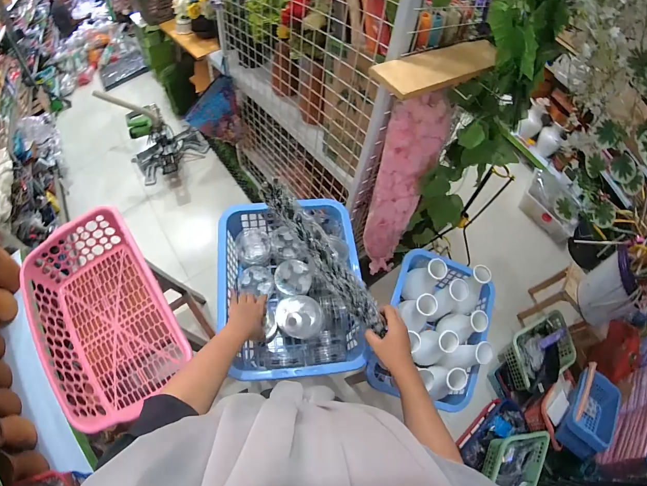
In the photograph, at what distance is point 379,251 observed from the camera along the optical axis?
0.980 metres

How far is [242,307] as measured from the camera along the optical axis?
0.640m

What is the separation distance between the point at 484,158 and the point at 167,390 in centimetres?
84.3

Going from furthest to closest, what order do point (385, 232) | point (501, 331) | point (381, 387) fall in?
1. point (501, 331)
2. point (385, 232)
3. point (381, 387)

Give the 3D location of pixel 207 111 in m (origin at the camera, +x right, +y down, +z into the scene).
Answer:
(-0.483, -0.558, 1.200)

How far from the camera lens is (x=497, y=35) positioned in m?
0.416

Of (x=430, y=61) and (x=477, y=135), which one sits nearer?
(x=430, y=61)

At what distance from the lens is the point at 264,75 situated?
100.6 centimetres

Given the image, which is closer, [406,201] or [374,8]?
[374,8]

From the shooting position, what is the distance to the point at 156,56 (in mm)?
1975

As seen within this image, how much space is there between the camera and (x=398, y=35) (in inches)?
18.13

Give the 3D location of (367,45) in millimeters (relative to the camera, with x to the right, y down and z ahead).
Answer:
(109, -433, 602)

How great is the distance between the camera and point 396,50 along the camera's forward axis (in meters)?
0.490

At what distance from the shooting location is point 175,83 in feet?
5.662

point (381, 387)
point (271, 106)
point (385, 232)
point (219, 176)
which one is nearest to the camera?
point (381, 387)

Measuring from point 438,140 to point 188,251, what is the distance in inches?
53.89

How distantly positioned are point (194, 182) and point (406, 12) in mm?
1595

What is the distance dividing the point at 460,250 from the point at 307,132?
3.482 ft

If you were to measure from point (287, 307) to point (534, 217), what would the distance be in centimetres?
193.5

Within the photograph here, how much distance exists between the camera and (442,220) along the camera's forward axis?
103.1cm

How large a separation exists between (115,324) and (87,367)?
0.136 m

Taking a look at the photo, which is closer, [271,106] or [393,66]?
[393,66]

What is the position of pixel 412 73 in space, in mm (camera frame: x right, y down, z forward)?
(163, -291, 486)
